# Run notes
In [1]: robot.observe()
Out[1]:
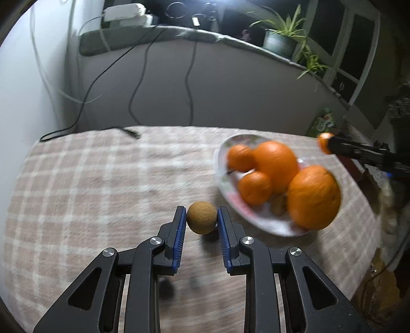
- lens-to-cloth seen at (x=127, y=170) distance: 19 centimeters
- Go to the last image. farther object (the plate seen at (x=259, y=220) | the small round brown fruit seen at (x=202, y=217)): the plate
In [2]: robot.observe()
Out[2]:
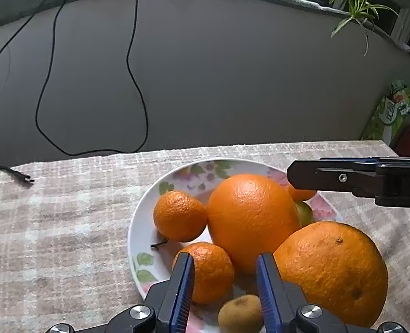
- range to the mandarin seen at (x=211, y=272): 15 centimeters
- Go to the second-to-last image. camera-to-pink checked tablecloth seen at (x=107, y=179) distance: 18 centimeters
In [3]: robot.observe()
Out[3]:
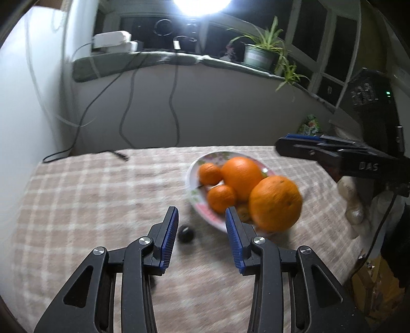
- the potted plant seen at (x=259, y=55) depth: 52 centimeters
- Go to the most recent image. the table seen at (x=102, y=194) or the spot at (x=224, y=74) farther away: the spot at (x=224, y=74)
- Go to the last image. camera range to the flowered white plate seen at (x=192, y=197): 21 centimeters
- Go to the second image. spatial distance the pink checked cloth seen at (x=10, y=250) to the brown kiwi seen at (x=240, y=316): 19 centimeters
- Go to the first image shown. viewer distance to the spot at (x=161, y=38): 32 centimeters
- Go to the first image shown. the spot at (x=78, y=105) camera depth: 37 centimeters
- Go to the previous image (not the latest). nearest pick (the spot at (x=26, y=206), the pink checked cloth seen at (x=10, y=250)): the pink checked cloth seen at (x=10, y=250)
